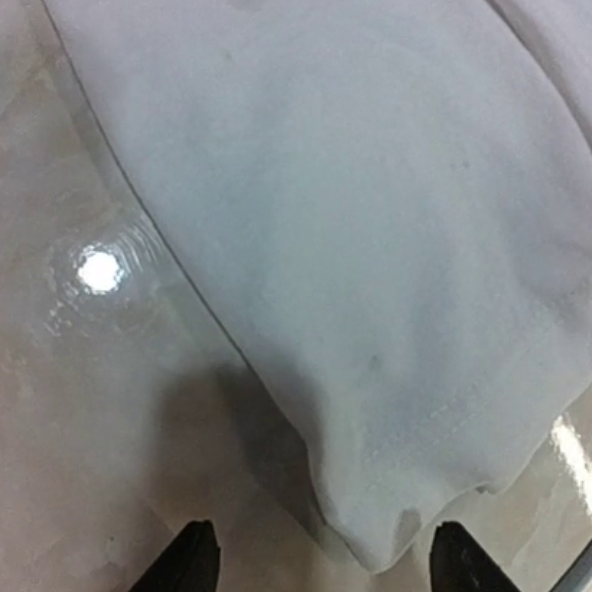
For a straight-on approach to the white cloth located at [370, 179], what lateral and vertical repositioning does the gripper need first (centimetres)?
=> right 1.1; up 6.2
How far forward of the tool tip is the white cloth located at [370, 179], along the tool axis (centimetres)? Digits only.
=> 6.0
